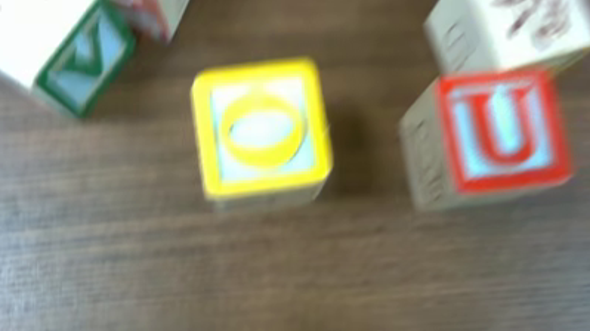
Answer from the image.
Seen from the camera, the surface at (320, 6) lies at a depth of sixteen centimetres.
The camera sees the surface at (198, 58) at a depth of fifteen centimetres.
The camera depth at the surface at (68, 114) is fourteen centimetres.
The camera is separated from the surface at (426, 101) by twelve centimetres.
The distance between the lens and the surface at (516, 297) is fourteen centimetres.
The surface at (286, 212) lies at roughly fourteen centimetres from the camera.
